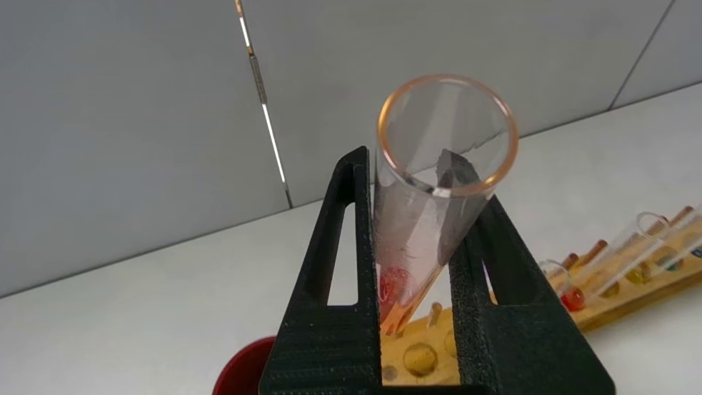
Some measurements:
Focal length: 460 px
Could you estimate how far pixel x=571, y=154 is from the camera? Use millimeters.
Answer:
I'd say 511mm.
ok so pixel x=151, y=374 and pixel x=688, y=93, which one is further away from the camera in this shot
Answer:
pixel x=688, y=93
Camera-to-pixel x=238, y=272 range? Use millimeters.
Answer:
Roughly 451mm from the viewpoint.
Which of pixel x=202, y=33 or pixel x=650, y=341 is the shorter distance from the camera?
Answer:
Looks like pixel x=202, y=33.
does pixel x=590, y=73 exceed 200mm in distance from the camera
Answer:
yes
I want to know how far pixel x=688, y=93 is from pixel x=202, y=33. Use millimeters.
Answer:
Roughly 583mm in a straight line.
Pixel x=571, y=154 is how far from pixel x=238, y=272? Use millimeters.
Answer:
roughly 383mm
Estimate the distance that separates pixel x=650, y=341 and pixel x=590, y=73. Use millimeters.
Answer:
roughly 271mm
